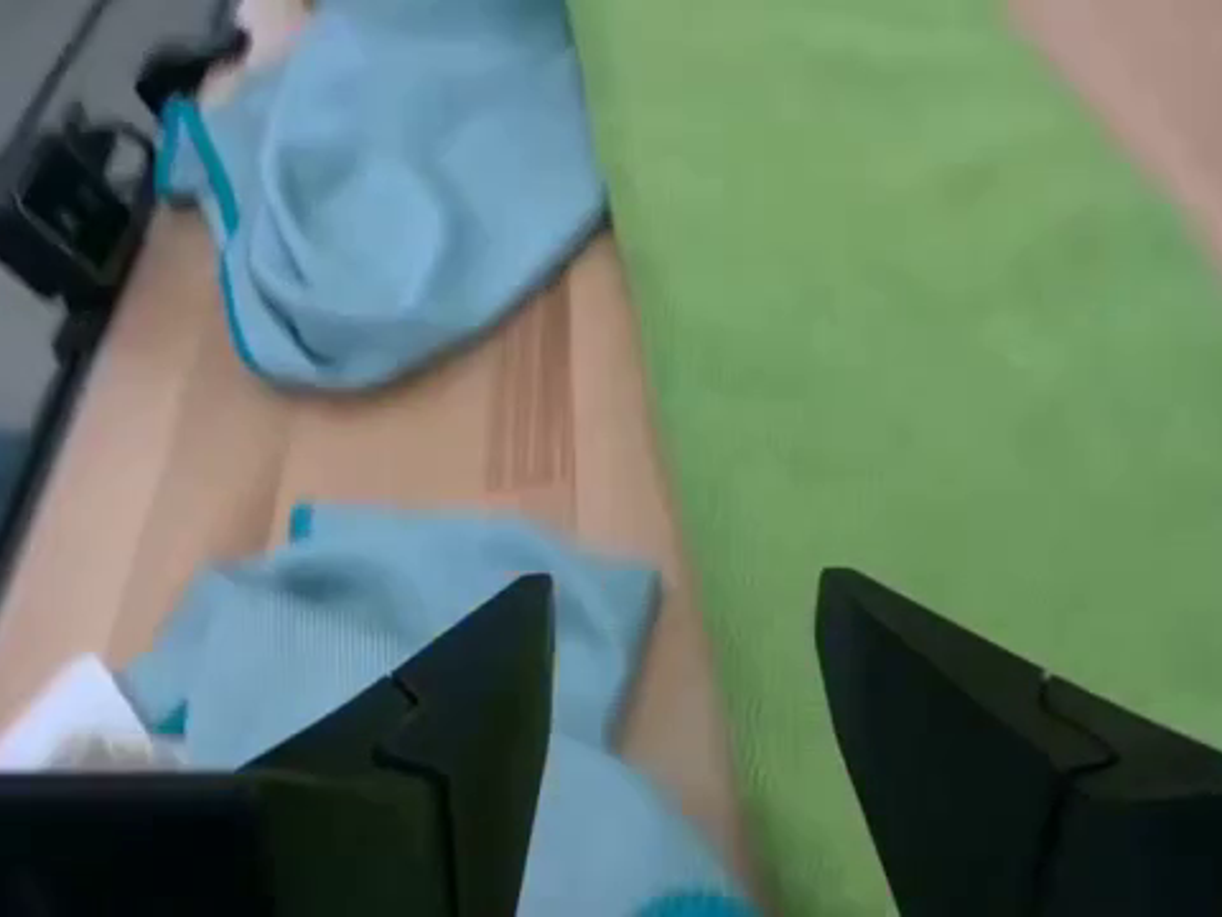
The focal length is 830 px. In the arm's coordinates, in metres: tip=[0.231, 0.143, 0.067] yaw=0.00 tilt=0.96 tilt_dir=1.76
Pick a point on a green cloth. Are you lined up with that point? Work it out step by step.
Green cloth: pixel (989, 411)
Where the gripper would land, going straight down: (759, 751)
Gap right in the image ≈ 0.065 m
Gap up in the image ≈ 0.079 m
Image right, in the arm's axes = (cos(yaw), sin(yaw)) = (cos(0.00), sin(0.00)) = (1.000, 0.000)
Image up, in the arm's axes = (-sin(yaw), cos(yaw)) = (0.000, 1.000)
Move = gap right × image right + gap up × image up = 0.065 × (1.000, 0.000) + 0.079 × (0.000, 1.000) = (0.065, 0.079) m
Goal = tip + move = (0.231, 0.143) + (0.065, 0.079) = (0.296, 0.222) m
Distance to move = √(0.065² + 0.079²) = 0.102 m
Lined up (within 0.02 m)? 0.102 ≥ 0.02, so no
